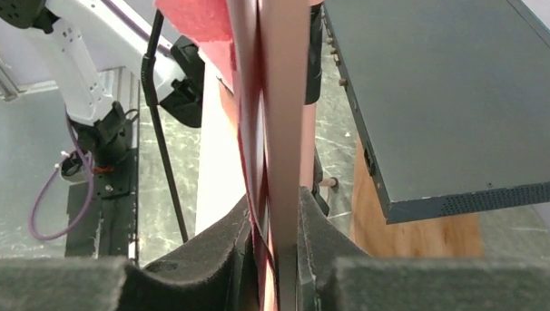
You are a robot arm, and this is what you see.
[request] Say how far the surface at (41, 46) is from the surface at (24, 240).
a. 0.103 m
b. 0.359 m
c. 0.192 m
[reply] b. 0.359 m
[request] the camera and the surface at (24, 240) less than 2 m apart?
a. Yes
b. No
[reply] a. Yes
[request] Of the two, the surface at (107, 249) and the surface at (125, 30), which is closest to the camera?
a. the surface at (107, 249)
b. the surface at (125, 30)
[reply] b. the surface at (125, 30)
[request] Which one is more in the foreground, the surface at (526, 87) or the surface at (41, 46)?
a. the surface at (526, 87)
b. the surface at (41, 46)
[reply] a. the surface at (526, 87)
[request] Looking at this photo, what's the depth of the surface at (212, 176)?
a. 0.053 m
b. 0.108 m
c. 0.221 m
d. 0.449 m
[reply] c. 0.221 m
[request] Camera distance of the surface at (339, 107)?
a. 0.885 m
b. 0.436 m
[reply] a. 0.885 m
